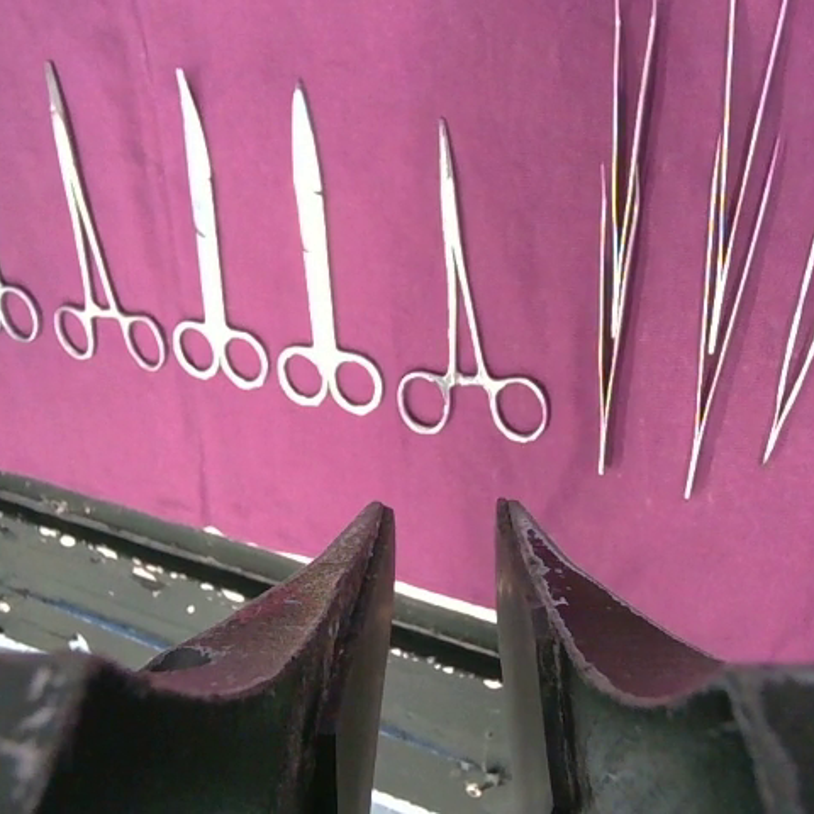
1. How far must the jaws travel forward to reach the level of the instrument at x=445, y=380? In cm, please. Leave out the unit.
12.6
